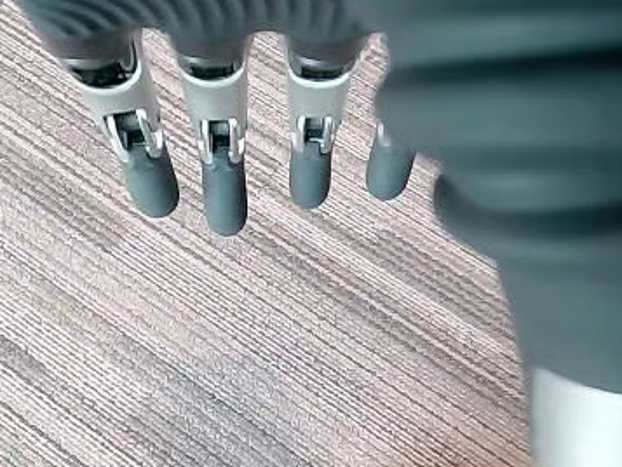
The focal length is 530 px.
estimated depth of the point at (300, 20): 8.1 centimetres.
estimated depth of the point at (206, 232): 44.3 centimetres.
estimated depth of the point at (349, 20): 7.6 centimetres.
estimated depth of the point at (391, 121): 6.2 centimetres.
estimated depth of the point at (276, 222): 44.8 centimetres.
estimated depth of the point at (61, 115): 47.2 centimetres.
